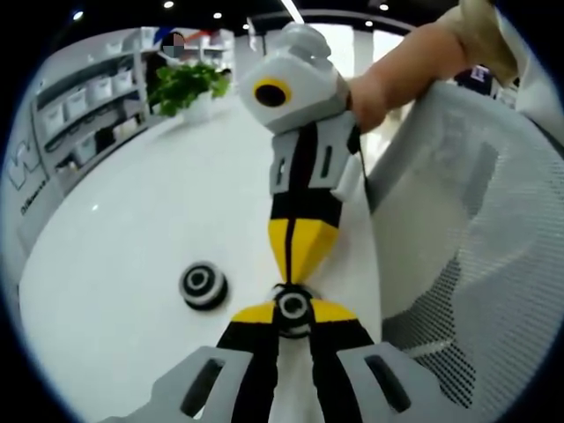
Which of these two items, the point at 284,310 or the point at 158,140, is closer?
the point at 284,310

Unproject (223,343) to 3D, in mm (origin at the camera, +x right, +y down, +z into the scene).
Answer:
(-28, 53, 62)

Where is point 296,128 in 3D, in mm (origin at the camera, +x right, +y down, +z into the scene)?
(7, -77, 151)

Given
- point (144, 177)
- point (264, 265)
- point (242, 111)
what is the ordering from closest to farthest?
point (264, 265) → point (144, 177) → point (242, 111)

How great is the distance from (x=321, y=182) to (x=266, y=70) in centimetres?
8.8

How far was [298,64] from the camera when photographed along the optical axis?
9.2cm

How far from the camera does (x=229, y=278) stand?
162mm

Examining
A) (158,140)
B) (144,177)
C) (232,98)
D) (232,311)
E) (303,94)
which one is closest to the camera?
(303,94)

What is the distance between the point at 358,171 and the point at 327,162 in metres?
0.02

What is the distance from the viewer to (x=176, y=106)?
566 millimetres

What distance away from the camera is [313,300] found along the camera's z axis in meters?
0.11

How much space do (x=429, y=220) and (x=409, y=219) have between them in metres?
0.03

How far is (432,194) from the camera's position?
0.552ft

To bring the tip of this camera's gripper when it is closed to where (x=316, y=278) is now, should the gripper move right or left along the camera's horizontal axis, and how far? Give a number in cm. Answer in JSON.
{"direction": "right", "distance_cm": 2.1}

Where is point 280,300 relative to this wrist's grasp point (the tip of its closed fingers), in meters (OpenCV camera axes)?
(-0.010, 0.002, 0.010)

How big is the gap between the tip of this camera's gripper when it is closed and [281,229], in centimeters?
5.4

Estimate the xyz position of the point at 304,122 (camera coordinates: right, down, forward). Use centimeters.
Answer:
(1.3, -7.8, 14.0)

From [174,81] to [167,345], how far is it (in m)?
0.81

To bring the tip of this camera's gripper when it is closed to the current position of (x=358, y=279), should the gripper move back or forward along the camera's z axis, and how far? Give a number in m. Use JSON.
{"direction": "forward", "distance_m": 0.039}

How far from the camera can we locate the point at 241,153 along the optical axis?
359 millimetres

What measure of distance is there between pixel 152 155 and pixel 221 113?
456 mm

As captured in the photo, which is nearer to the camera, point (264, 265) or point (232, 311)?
point (232, 311)

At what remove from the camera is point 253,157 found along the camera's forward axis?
1.118ft

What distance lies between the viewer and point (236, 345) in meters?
0.06

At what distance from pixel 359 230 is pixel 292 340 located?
0.441ft

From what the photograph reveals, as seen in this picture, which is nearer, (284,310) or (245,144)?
(284,310)

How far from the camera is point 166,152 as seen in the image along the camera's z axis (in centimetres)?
44.4
